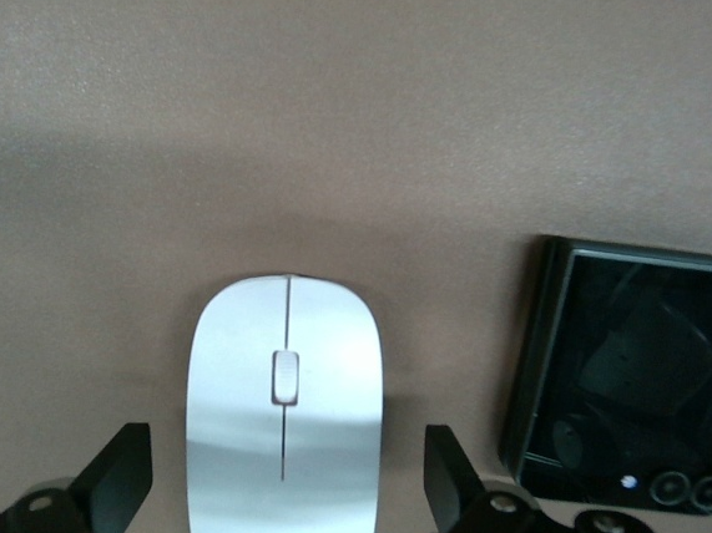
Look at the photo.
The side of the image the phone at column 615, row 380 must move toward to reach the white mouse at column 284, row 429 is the left.
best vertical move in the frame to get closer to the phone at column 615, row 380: up
